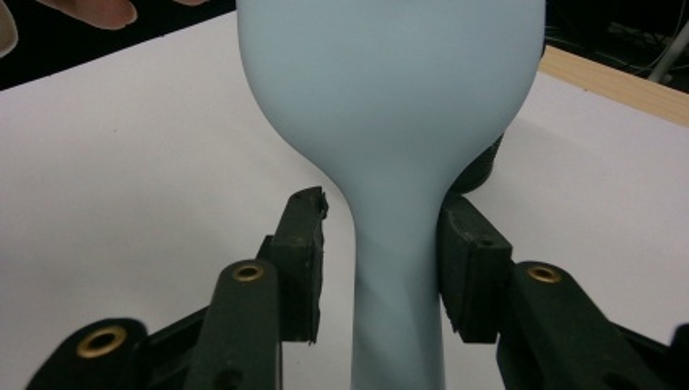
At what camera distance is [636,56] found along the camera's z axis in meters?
1.473

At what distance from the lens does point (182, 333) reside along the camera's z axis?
67 mm

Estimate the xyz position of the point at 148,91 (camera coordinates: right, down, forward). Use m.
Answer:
(-0.194, -0.104, 0.350)

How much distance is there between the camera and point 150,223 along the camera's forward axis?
0.799ft

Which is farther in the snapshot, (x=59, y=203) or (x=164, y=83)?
(x=164, y=83)

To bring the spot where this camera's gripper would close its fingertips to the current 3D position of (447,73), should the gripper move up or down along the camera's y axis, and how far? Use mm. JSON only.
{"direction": "up", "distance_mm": 35}

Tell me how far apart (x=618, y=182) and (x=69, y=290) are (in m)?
0.372

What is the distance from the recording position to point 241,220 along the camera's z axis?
243 millimetres

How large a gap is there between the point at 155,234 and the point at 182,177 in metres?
0.053

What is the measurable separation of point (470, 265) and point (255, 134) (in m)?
0.258

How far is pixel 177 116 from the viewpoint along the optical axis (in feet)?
1.057

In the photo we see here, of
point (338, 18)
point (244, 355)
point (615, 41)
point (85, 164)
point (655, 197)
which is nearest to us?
point (244, 355)

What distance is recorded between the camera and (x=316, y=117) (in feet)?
0.271

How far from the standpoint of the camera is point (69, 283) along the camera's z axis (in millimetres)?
216

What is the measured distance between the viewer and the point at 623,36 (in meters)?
1.535

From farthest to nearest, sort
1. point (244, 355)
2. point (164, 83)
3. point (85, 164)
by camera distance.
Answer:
point (164, 83), point (85, 164), point (244, 355)

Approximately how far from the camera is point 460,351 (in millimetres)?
181

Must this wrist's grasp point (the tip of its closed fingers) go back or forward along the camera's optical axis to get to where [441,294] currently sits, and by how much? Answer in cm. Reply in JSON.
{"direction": "back", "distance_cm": 2.2}

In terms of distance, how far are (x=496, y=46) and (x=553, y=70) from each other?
0.382m

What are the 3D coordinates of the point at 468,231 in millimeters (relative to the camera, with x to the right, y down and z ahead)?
(28, 8, 79)

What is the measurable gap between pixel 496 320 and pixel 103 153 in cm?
32.5

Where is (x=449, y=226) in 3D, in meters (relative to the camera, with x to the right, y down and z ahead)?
(0.026, 0.007, 0.085)

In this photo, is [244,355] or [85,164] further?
[85,164]

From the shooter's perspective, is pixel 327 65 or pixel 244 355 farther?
pixel 327 65

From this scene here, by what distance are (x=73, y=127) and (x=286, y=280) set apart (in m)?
0.344

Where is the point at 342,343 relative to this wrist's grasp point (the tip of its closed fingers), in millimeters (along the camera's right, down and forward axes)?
(-10, 70, 74)

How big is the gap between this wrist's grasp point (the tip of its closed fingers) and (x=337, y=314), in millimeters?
104
